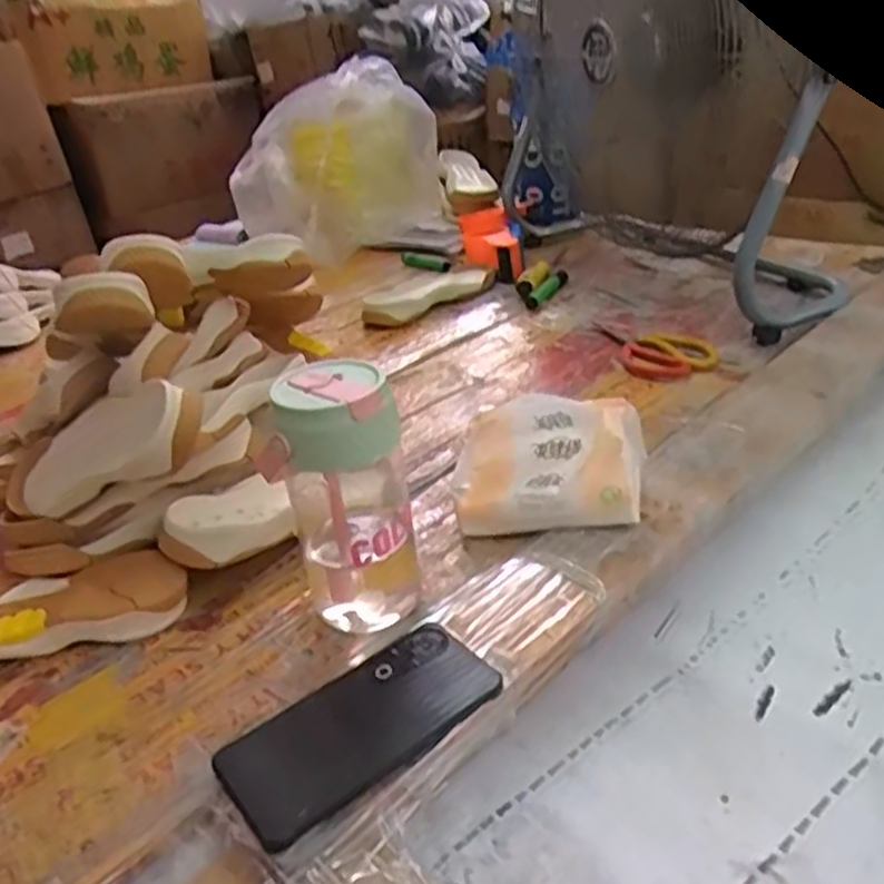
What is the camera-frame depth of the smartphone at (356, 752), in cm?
50.2
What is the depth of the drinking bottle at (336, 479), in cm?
57.7
